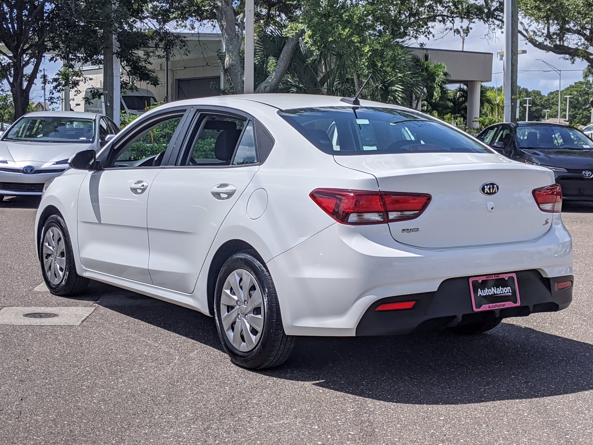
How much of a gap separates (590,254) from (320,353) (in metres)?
5.15

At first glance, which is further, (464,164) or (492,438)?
(464,164)

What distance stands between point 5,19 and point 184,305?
66.2 ft

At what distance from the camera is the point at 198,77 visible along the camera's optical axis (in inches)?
1379

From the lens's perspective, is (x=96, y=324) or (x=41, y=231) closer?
(x=96, y=324)

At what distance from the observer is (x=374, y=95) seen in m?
23.7

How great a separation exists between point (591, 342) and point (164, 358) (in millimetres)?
2809

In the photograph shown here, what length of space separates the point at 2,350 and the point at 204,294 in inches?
52.6

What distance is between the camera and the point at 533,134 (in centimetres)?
1446

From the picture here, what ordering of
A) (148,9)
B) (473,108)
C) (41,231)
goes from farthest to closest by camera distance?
(473,108), (148,9), (41,231)

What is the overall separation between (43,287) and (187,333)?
209 cm

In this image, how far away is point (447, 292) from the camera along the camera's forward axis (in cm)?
398

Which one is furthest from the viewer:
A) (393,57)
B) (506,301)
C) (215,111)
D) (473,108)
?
(473,108)

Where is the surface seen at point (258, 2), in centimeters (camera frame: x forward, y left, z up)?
(2509, 125, 723)

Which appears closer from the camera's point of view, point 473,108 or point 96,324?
point 96,324

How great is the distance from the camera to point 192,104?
5203 millimetres

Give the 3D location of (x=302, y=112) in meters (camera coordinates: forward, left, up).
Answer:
(4.73, -0.04, 0.68)

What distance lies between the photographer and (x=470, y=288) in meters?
4.04

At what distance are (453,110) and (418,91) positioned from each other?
26.1 metres

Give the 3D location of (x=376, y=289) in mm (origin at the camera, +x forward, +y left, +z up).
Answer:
(3836, -401, -334)

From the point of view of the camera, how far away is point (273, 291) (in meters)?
4.15

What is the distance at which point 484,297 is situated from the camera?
4082 mm

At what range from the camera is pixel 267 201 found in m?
4.25
